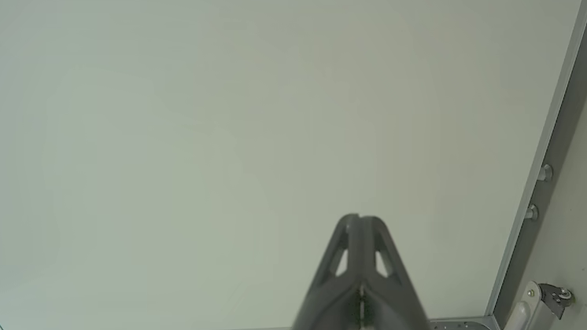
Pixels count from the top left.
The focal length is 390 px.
range to pixel (407, 94) (cm) = 63.4
distance from camera to pixel (476, 143) (cm) = 66.4
measured distance pixel (568, 51) to pixel (409, 208) (cm) = 38.3
greater camera distance (pixel (51, 249), pixel (568, 51)) = pixel (51, 249)
estimated depth of pixel (62, 131) (cm) = 66.4
pixel (409, 208) z distance from camera (cm) = 73.4
estimated depth of pixel (448, 308) (cm) = 85.9
pixel (51, 249)–pixel (476, 143) distance (cm) = 81.4
